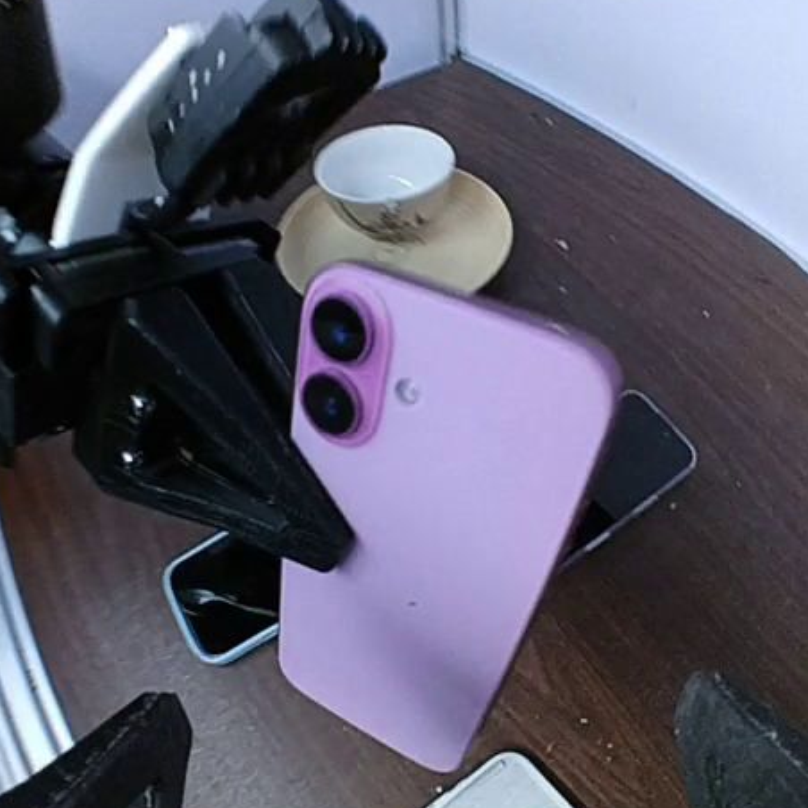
[request] What's the horizontal offset of the phone from the tool tip in this view (inches)? Answer in a sentence.
[reply] Relative to the jaws, the side-to-side position of the phone is 0.1 in right.
[request] If the hand keeps moving straight where it points, how far until the fingertips are level with the phone (inches)? Answer in a sentence.
[reply] Measured along the approach axis, the fingertips are short of the phone by 1.8 in.
